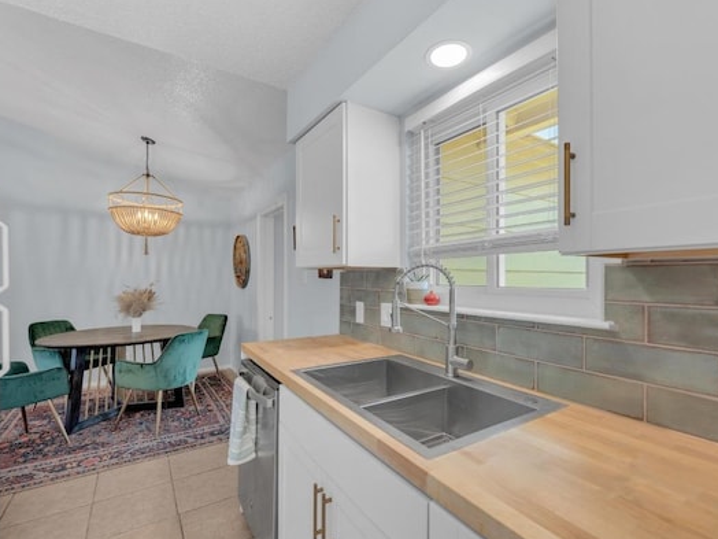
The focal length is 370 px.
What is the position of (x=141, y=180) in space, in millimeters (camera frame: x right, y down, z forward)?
(-2661, -1100, 4822)

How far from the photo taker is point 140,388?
318 centimetres

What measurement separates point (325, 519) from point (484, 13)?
60.5 inches

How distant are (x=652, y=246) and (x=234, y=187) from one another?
4.91m

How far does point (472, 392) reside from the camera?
121 cm

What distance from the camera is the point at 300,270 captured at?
3.05 metres

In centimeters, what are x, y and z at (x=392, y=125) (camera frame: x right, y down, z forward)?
(17, -70, 181)

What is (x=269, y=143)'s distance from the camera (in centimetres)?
335

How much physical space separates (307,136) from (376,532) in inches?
71.0

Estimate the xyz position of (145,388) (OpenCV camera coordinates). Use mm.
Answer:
(-1730, 979, 3166)

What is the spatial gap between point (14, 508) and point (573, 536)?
9.59 feet

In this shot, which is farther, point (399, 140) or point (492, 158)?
point (399, 140)

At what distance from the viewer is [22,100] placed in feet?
11.3

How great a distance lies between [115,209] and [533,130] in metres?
3.50

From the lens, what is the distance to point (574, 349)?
3.39 feet

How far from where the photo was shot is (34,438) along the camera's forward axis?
10.1 feet

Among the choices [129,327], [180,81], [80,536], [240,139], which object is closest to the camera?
[80,536]

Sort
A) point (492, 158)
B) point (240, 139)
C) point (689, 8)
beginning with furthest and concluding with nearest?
point (240, 139) → point (492, 158) → point (689, 8)

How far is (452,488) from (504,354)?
711mm

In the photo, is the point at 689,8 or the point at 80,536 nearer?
the point at 689,8

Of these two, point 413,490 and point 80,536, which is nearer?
point 413,490

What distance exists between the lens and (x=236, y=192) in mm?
5167

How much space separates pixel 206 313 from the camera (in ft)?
17.0
